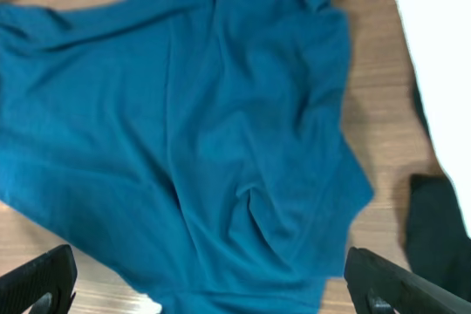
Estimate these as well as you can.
The gap from the gripper tips to the white garment located at x=450, y=26 is around 36.0 centimetres.
The approach depth from the fingertips to the blue fabric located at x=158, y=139 is about 32.4 centimetres.
Compared with the fingertips, the blue fabric sits off to the side by 8.9 centimetres left.
